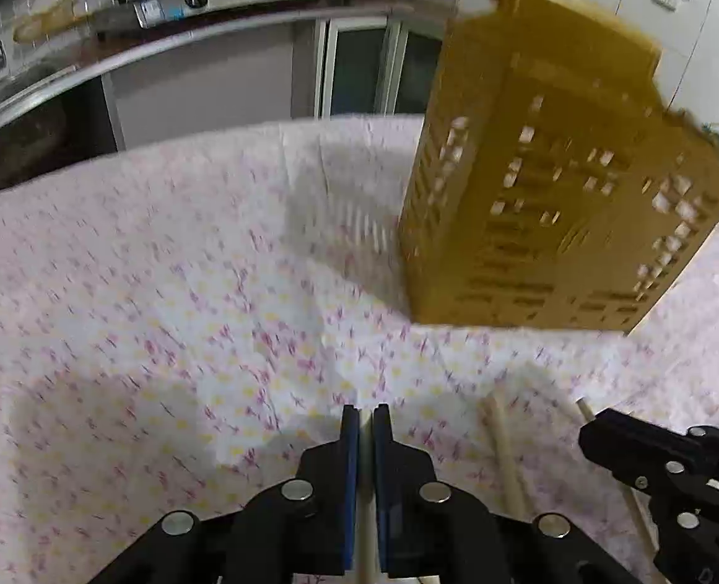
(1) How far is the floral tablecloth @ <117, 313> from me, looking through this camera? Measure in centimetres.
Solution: 16.1 centimetres
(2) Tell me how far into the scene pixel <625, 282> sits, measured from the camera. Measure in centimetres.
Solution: 16.5 centimetres
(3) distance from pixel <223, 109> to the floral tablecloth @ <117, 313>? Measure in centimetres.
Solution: 90.0 centimetres
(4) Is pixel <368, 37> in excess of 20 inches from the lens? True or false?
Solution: true
